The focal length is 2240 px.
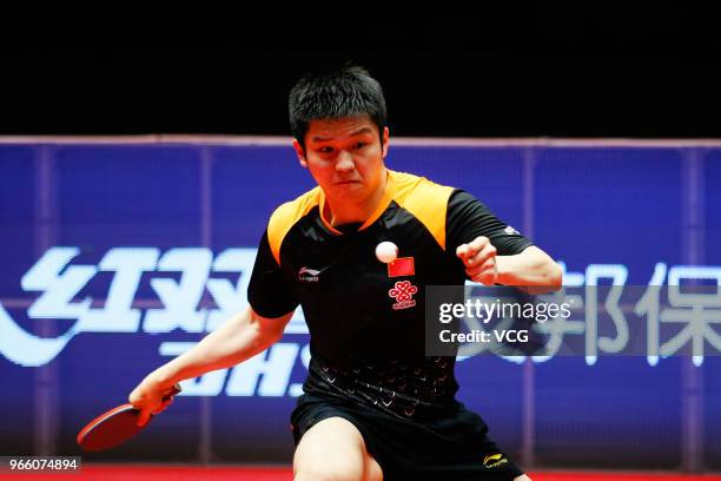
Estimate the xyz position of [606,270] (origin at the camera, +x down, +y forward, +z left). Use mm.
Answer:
(149, 11109, -1218)

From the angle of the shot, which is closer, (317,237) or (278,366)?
(317,237)

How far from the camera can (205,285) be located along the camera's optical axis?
11148 millimetres

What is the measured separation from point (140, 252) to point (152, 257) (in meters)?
0.07

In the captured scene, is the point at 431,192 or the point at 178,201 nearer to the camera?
the point at 431,192

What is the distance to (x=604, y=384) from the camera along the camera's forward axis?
11203 millimetres

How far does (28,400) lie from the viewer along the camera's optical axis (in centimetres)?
1124

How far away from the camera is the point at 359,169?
17.7 feet

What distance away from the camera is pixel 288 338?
1117cm

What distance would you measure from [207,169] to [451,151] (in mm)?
1235

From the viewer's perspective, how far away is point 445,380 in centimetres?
567

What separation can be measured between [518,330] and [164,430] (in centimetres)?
212

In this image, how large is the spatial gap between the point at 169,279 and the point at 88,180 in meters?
0.66

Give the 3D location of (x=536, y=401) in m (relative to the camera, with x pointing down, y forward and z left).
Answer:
(0.80, 11.21, -0.88)

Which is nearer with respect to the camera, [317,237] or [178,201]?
[317,237]

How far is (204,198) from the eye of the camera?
1135 centimetres

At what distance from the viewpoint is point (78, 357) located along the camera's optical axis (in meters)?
11.3

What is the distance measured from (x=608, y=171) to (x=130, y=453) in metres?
2.82

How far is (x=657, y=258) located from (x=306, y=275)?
5.64m

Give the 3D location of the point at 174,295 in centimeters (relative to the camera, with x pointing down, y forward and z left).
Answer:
(27, 1113, 92)

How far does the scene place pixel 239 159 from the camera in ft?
37.1
